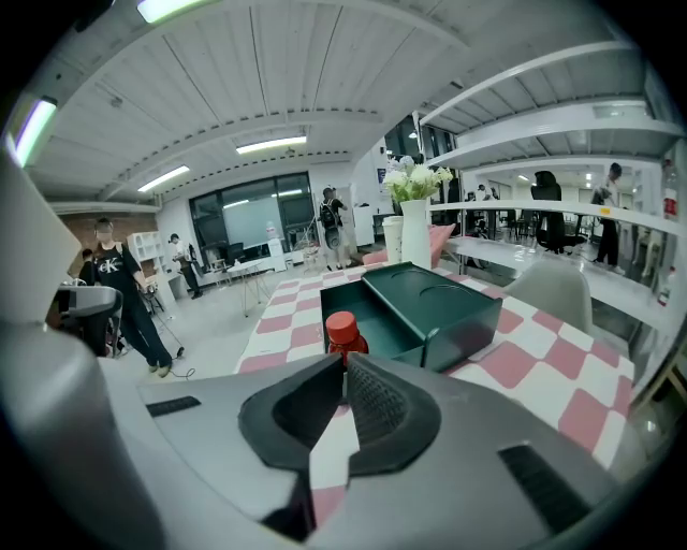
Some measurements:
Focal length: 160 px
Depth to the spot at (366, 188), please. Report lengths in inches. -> 170.0 inches.
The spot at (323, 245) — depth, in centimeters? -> 398.2 centimeters.
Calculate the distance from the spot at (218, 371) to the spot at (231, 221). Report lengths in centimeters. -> 406.7 centimeters.
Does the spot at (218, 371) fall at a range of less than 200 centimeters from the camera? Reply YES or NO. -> YES.
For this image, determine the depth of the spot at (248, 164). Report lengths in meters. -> 3.363 meters.
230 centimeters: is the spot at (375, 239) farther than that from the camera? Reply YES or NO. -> YES.
